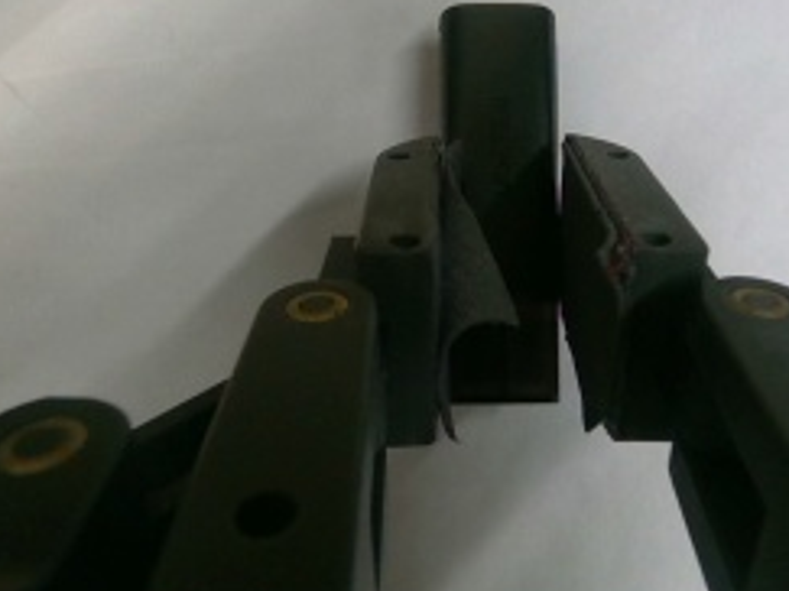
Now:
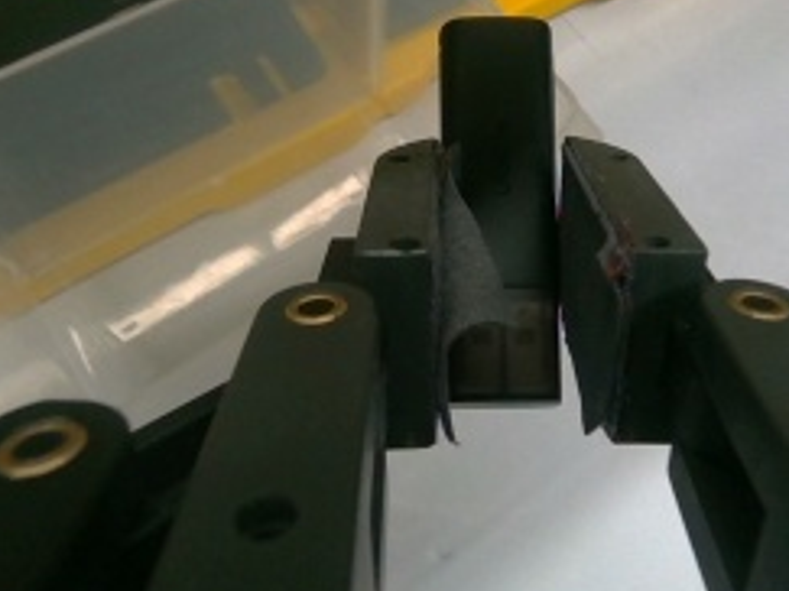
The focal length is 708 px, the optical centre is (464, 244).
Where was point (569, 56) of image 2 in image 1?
[103, 1]
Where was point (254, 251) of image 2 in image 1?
out of view
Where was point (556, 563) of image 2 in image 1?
out of view
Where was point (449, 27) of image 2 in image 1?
moved
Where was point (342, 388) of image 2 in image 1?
on the gripper
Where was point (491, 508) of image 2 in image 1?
out of view
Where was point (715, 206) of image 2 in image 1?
hidden
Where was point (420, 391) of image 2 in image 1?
on the gripper
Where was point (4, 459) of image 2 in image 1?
on the gripper
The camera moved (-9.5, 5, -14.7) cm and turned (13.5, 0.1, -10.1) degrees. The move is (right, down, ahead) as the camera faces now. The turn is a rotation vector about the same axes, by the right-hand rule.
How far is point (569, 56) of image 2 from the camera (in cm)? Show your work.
Match in image 1: (103, 1)
Lens distortion: small
Corrected for the turn = (103, 1) rotated by (-13.5, -0.1, 10.1) degrees = (154, 121)
Parallax in x = 154 - 569 = -415 px
Pixels from centre = 154 - 464 = -310 px
Depth = (focal length * move right - pixels from centre * move ahead) / parallax = (708 * (-9.5) - (-310) * (-14.7)) / (-415) = (-6726 - 4557) / (-415) = -11283 / (-415) = 27.2 cm
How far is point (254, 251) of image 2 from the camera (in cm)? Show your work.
Match in image 1: out of view, so can't triangulate
Depth ~ 22.5 cm
